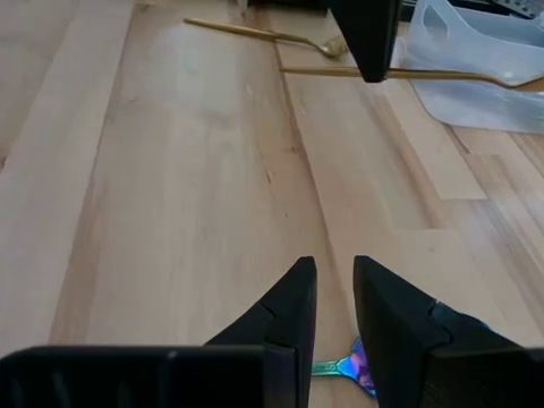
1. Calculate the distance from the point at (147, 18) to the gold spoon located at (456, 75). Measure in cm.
28.8 centimetres
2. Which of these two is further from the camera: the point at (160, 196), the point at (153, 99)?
the point at (153, 99)
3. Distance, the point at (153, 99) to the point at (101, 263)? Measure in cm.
14.2 centimetres
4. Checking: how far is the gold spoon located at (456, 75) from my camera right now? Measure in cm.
30.0 centimetres
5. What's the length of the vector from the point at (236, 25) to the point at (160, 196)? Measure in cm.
23.8 centimetres
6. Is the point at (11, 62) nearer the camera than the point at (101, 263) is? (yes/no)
no
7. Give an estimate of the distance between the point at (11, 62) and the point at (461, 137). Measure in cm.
35.9 centimetres
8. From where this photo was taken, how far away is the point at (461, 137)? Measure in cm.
31.1 centimetres
